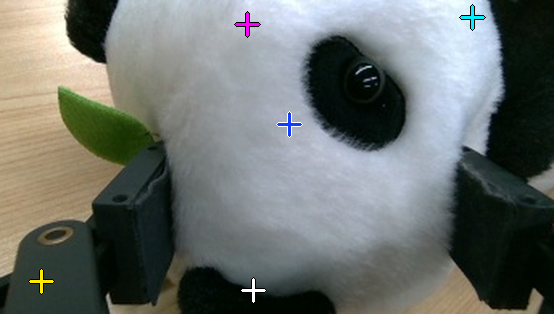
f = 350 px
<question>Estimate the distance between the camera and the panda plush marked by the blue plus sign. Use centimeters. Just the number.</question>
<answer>8.2</answer>
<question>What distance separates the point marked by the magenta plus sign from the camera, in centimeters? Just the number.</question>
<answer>7.9</answer>
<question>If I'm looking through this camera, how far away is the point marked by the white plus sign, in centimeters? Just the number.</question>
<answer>8.8</answer>
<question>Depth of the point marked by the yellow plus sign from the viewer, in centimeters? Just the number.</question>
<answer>5.3</answer>
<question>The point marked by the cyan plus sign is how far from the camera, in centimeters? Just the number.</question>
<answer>8.7</answer>
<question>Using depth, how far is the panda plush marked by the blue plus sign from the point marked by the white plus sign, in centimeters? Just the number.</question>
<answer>4.3</answer>
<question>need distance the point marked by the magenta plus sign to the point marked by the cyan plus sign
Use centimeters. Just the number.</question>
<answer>5.6</answer>
